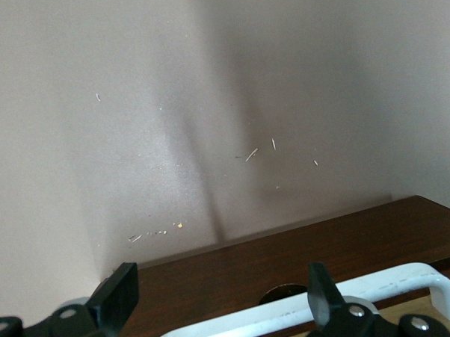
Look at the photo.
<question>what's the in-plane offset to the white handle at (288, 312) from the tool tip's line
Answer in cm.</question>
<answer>3.3 right / 1.1 down</answer>
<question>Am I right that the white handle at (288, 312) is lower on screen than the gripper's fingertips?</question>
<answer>yes</answer>
